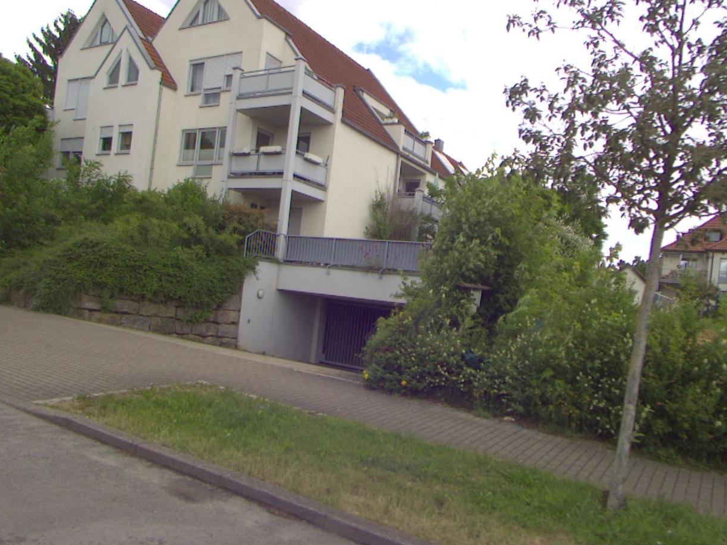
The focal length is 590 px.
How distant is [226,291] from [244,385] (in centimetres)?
964

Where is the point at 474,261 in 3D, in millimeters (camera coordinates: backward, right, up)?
(-9328, 1761, 170)

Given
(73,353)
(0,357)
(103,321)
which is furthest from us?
(103,321)

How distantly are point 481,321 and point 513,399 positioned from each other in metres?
2.40

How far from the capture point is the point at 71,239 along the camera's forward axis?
16.1m

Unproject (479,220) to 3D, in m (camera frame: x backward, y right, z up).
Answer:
(-9.98, 1.96, 0.85)

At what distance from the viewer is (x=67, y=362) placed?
28.2 ft

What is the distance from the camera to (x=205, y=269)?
1705 centimetres

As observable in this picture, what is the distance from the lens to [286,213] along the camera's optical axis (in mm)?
19550

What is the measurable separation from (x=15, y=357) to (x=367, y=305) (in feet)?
42.2

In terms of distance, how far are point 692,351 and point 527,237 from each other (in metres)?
3.59

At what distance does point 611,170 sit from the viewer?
5.09 meters

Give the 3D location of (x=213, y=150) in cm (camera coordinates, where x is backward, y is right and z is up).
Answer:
(-2654, -662, 519)

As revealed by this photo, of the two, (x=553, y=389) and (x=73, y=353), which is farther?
(x=73, y=353)

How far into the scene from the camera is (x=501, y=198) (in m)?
9.90

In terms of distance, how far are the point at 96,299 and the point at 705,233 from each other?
45.3ft

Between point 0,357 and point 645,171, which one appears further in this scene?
point 0,357

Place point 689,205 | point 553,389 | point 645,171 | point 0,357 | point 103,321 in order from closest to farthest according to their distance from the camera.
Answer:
point 689,205, point 645,171, point 553,389, point 0,357, point 103,321

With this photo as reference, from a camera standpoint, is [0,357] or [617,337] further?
[0,357]

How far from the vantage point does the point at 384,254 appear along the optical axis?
57.6 ft

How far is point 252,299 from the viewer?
60.6 feet

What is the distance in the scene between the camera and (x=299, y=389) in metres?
8.18

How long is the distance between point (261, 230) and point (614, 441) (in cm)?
1372
